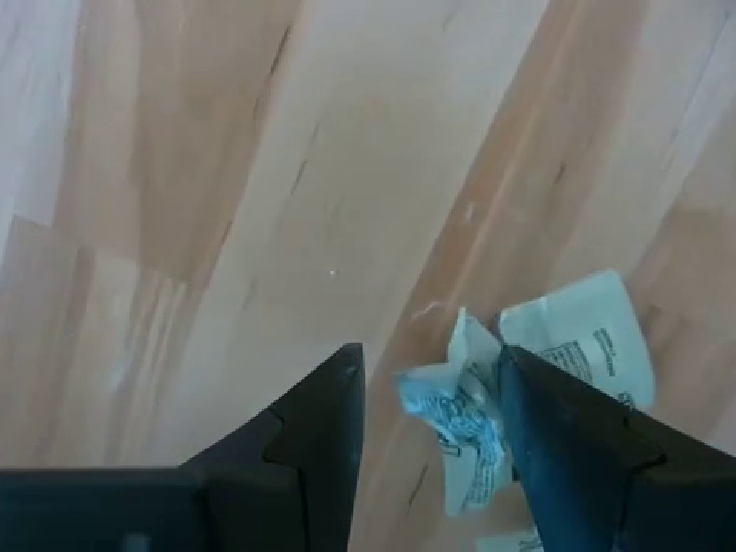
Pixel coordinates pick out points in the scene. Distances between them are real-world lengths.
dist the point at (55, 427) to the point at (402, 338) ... 8.8cm
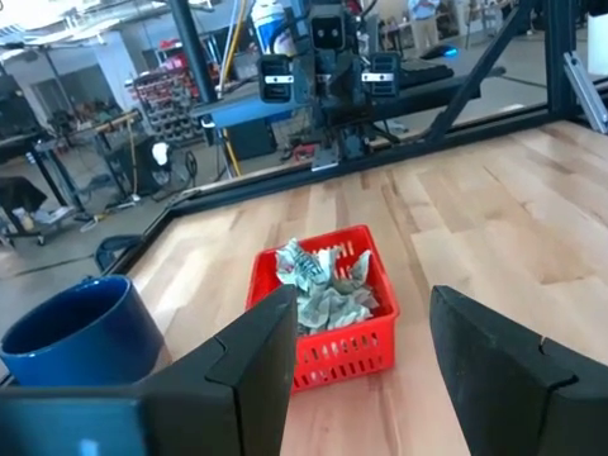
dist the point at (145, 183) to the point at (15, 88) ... 102.9cm
